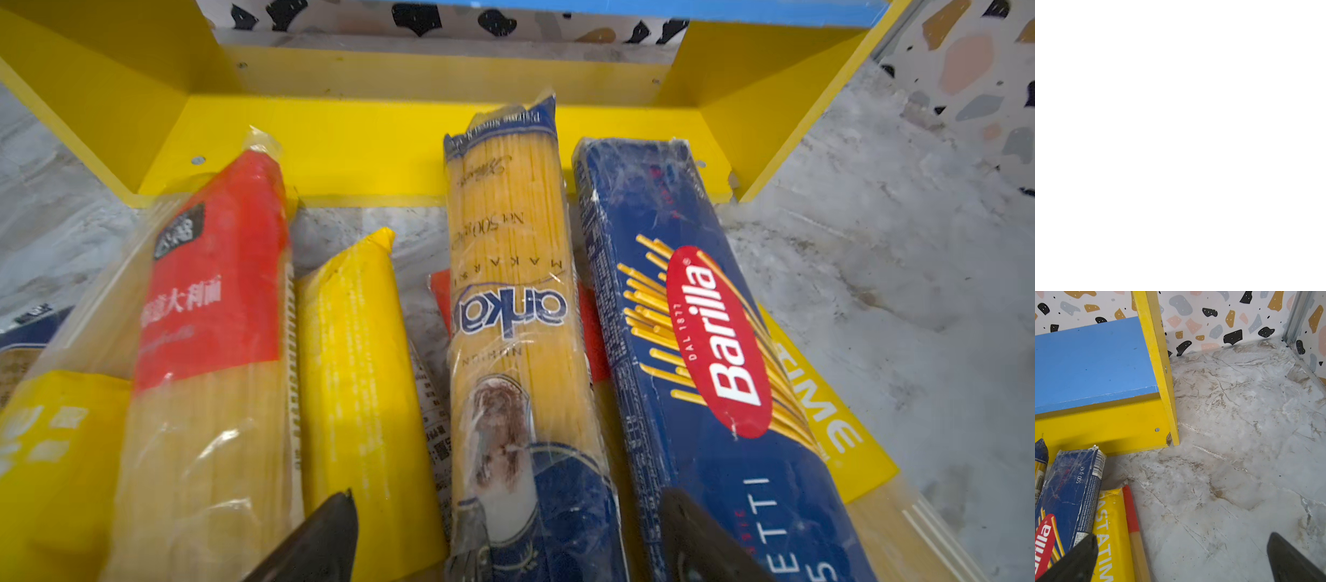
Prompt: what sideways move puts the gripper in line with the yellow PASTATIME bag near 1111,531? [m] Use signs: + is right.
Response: -0.092

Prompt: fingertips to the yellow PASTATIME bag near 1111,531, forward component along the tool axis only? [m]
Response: 0.094

